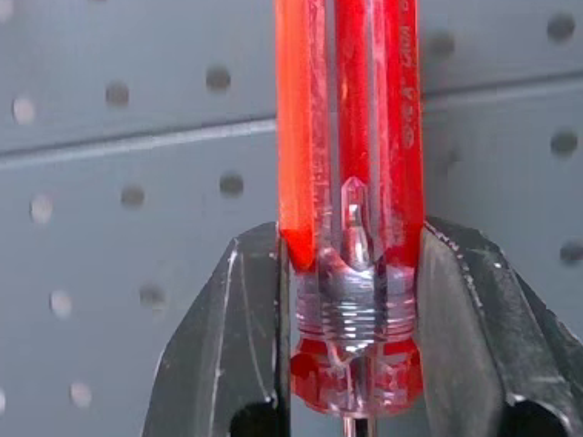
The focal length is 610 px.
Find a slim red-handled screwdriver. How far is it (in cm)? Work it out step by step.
Pixel: (353, 210)
Edges: (278, 198), (423, 195)
Span in pixels = √((423 - 278)² + (198 - 195)²) = 145 px
Real span ≈ 2.3 cm
Distance = focal length · real span / span in pixels = 610 · 2.3 / 145 = 9.7 cm
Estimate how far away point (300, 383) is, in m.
0.10
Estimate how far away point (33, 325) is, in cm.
16.5
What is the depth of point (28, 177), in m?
0.16
